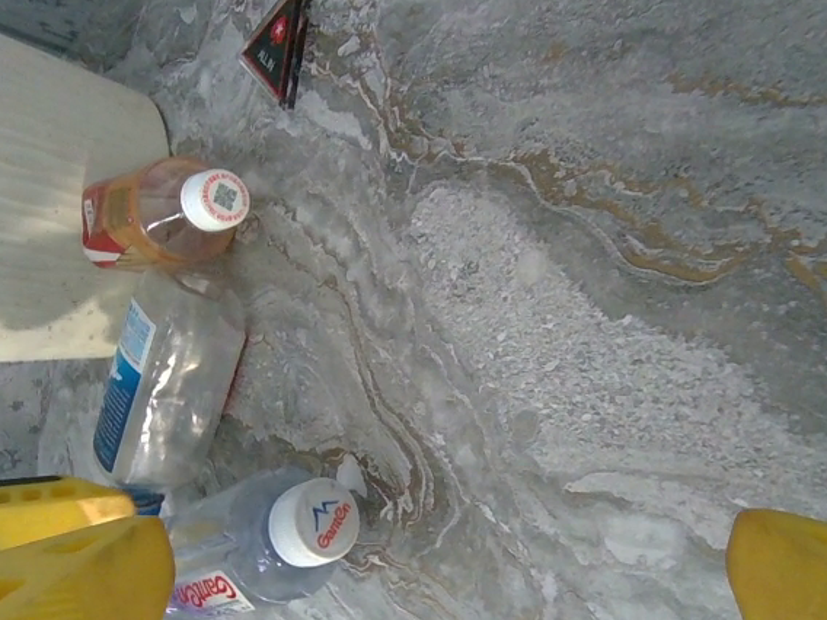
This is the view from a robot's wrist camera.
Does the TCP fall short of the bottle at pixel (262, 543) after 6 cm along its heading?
yes
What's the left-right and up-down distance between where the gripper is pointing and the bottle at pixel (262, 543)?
left: 7.1 cm / down: 9.8 cm
